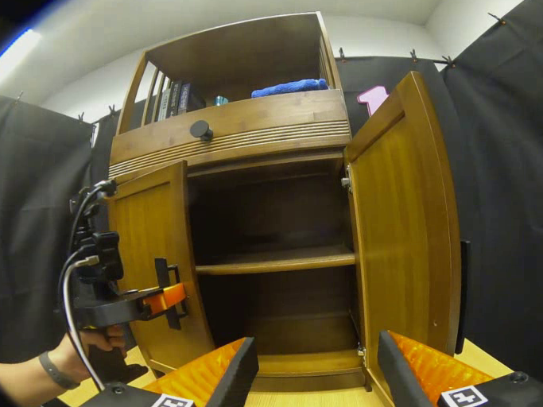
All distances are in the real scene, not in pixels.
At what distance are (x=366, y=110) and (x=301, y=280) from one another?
35.22 inches

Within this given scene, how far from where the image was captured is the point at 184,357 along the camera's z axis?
0.388 metres

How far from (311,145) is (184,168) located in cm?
24.0

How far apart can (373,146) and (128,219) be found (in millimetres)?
476

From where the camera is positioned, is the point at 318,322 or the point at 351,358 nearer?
the point at 351,358

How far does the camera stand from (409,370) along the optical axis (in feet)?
0.255

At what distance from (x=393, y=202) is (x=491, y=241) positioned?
0.954 m

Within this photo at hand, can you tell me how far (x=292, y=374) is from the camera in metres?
0.444

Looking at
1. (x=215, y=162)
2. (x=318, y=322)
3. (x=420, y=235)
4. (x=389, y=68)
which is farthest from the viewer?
(x=389, y=68)

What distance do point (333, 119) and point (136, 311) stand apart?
49.7 centimetres

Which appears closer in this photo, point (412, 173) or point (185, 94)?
point (412, 173)

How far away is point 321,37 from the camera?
1.940 feet

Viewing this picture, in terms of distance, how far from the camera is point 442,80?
101.9 cm

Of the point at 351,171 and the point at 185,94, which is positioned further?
the point at 185,94

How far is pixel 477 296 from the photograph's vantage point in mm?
791

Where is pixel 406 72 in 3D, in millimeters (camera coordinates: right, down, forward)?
(685, -841, 1070)

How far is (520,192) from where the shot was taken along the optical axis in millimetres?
660

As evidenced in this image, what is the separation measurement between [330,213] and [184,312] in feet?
1.788

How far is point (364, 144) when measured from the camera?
14.05 inches

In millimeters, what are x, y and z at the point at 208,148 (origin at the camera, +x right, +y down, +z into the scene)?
(-130, -129, 502)

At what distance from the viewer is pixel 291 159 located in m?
0.497

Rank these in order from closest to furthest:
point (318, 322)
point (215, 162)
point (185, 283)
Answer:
point (185, 283), point (215, 162), point (318, 322)

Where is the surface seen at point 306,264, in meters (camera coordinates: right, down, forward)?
(0.067, 0.134, 0.479)
